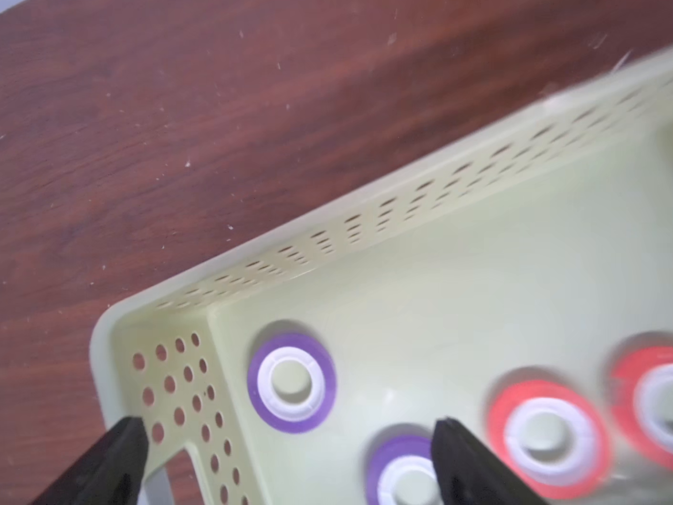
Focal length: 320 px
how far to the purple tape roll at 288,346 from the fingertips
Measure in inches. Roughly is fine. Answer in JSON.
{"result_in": 4}
